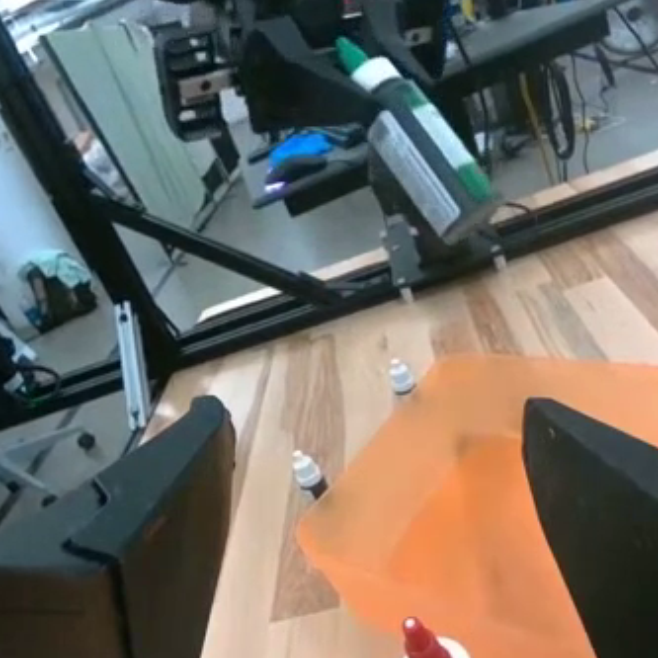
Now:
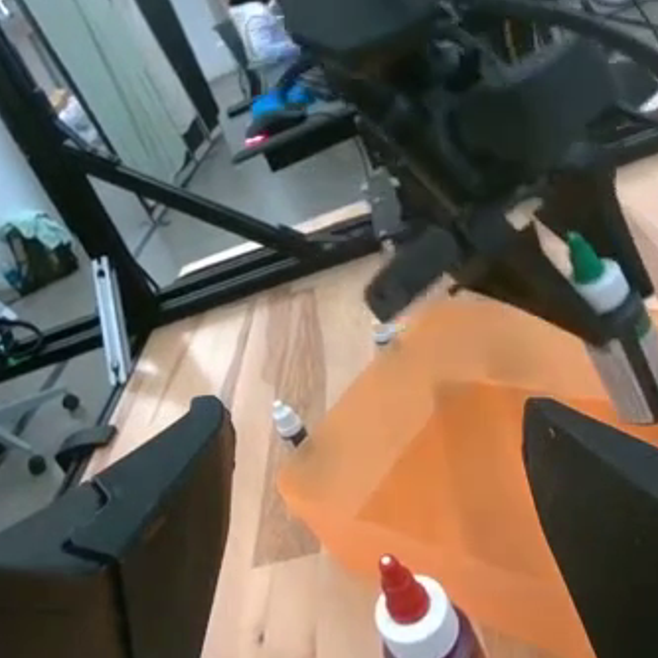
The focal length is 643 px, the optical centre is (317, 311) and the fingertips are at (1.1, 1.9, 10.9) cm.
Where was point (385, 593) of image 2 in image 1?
[409, 654]
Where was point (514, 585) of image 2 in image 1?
[537, 648]
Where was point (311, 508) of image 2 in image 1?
[330, 561]
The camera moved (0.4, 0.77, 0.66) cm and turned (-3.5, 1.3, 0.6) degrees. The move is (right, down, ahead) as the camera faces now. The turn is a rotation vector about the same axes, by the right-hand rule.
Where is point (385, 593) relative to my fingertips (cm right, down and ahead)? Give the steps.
In image 1: (409, 654)
Lens distortion: small, but the parallax is too slight for a reliable depth
Depth by eye ≈ 21.9 cm
Right of the camera = (x − centre x) × depth ÷ focal length = (385 − 317) × 21.9 ÷ 643 = 2.3 cm
Down from the camera = (y − centre y) × depth ÷ focal length = (593 − 311) × 21.9 ÷ 643 = 9.6 cm
From the fingertips = (right, down, depth) − fingertips = (2.3, 9.6, 21.9) − (1.1, 1.9, 10.9) = (1.2, 7.7, 11.0) cm
Between the fingers? no
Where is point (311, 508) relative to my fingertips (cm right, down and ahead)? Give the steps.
In image 1: (330, 561)
Lens distortion: small
Corrected for the turn = (330, 561) rotated by (3.5, -1.3, -0.6) degrees = (318, 517)
Shift in y = 517 − 508 = 9 px, too small to triangulate
Depth by eye ≈ 34.3 cm
Right of the camera = (x − centre x) × depth ÷ focal length = (311 − 317) × 34.3 ÷ 643 = -0.3 cm
Down from the camera = (y − centre y) × depth ÷ focal length = (508 − 311) × 34.3 ÷ 643 = 10.5 cm
From the fingertips = (right, down, depth) − fingertips = (-0.3, 10.5, 34.3) − (1.1, 1.9, 10.9) = (-1.4, 8.6, 23.4) cm
Between the fingers? no
